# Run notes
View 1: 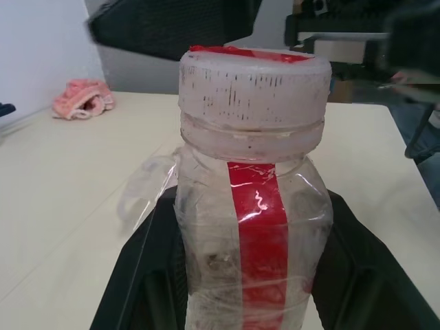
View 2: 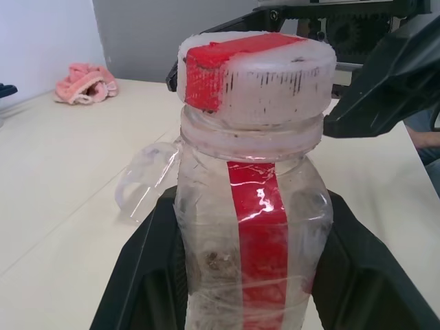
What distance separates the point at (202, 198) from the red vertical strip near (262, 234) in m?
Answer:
About 0.016 meters
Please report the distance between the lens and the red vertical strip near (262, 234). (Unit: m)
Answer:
About 0.061 meters
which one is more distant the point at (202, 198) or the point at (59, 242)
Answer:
The point at (59, 242)
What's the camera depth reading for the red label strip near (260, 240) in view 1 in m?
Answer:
About 0.061 meters
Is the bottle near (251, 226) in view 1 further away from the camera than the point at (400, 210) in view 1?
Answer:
No
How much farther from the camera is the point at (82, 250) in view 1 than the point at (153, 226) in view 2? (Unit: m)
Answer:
0.212 meters
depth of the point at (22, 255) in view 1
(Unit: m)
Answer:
About 0.277 meters
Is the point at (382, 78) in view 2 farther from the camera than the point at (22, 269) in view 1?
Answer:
No
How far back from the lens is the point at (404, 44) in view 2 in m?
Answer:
About 0.072 meters
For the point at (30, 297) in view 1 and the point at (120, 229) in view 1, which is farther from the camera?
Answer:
The point at (120, 229) in view 1
